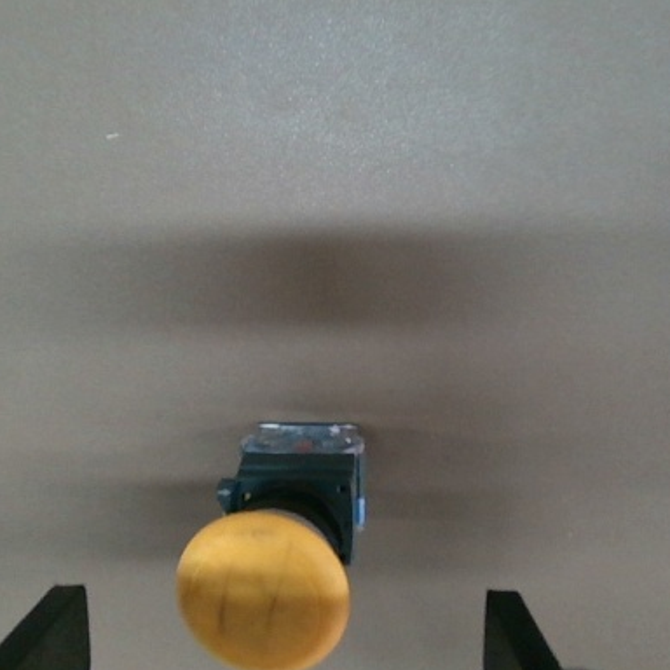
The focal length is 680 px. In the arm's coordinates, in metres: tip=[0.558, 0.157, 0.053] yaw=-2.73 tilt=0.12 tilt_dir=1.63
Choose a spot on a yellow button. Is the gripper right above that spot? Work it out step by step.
Yellow button: pixel (266, 595)
Spot straight below the gripper: (293, 607)
Error right in the image ≈ -0.003 m
Error up in the image ≈ 0.015 m
Image right, in the arm's axes = (cos(yaw), sin(yaw)) = (cos(-2.73), sin(-2.73)) = (-0.916, -0.400)
Image up, in the arm's axes = (-sin(yaw), cos(yaw)) = (0.400, -0.916)
Move = error right × image right + error up × image up = -0.003 × (-0.916, -0.400) + 0.015 × (0.400, -0.916) = (0.009, -0.013) m
New position = tip + move = (0.558, 0.157) + (0.009, -0.013) = (0.567, 0.144) m
Length of the move = √(0.009² + (-0.013)²) = 0.016 m
Lined up (within 0.02 m)? 0.016 < 0.02, so yes
